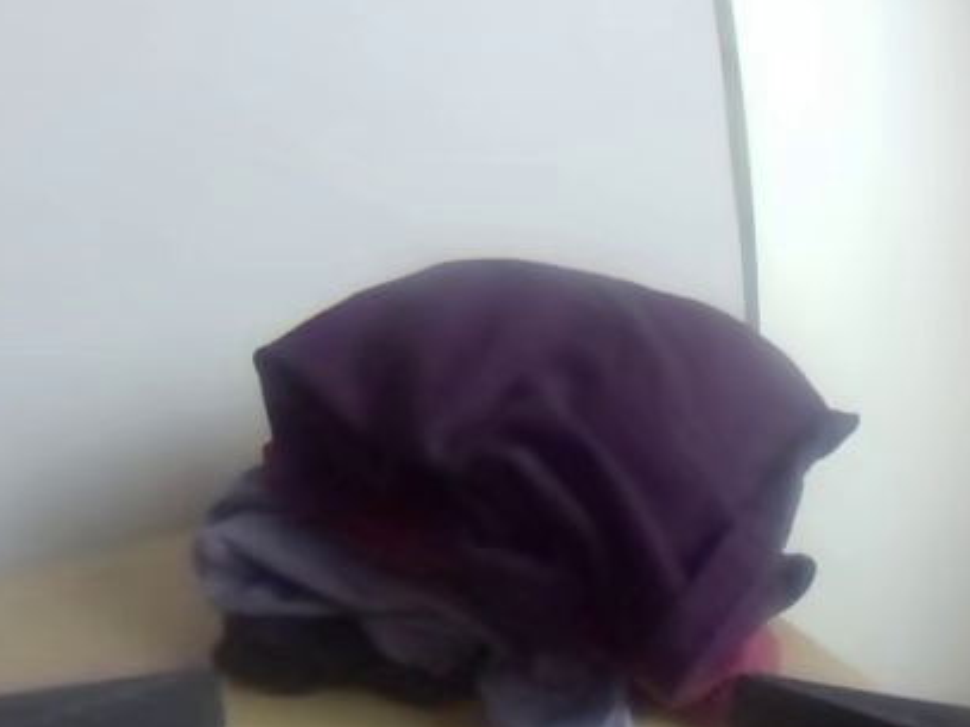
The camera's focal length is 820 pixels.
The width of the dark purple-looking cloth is 20.1 cm.
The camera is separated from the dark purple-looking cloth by 27.1 cm.
